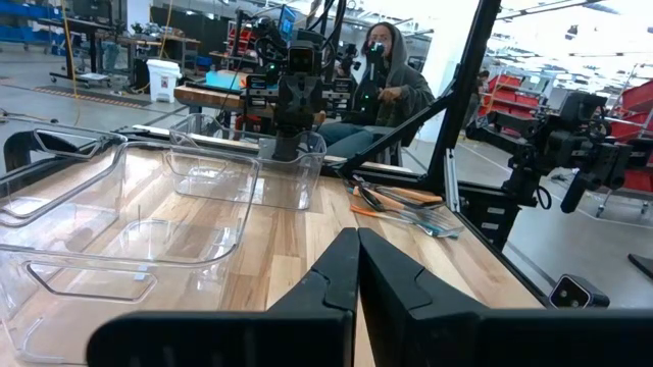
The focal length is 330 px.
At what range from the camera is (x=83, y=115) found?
3757 millimetres

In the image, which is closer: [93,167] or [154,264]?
[154,264]

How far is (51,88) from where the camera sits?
4.565 metres

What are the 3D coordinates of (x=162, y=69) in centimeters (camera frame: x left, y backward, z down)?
(249.5, -493.7, -175.2)

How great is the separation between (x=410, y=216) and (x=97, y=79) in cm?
591.1

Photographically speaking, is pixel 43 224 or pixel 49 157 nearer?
pixel 43 224

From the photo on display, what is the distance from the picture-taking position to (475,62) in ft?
2.307

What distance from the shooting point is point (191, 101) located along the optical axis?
1.680m

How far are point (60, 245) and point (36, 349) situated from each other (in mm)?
154

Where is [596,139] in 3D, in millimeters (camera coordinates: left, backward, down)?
(-576, -702, -101)

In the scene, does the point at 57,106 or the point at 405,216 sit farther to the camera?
the point at 57,106

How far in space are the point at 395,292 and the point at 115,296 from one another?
1.138 ft

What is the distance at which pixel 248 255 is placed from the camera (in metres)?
0.422

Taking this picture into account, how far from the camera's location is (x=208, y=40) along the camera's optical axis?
16.587 ft

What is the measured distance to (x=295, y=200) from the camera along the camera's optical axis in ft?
1.992

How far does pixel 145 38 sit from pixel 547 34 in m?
5.814

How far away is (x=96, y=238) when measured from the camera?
397 mm
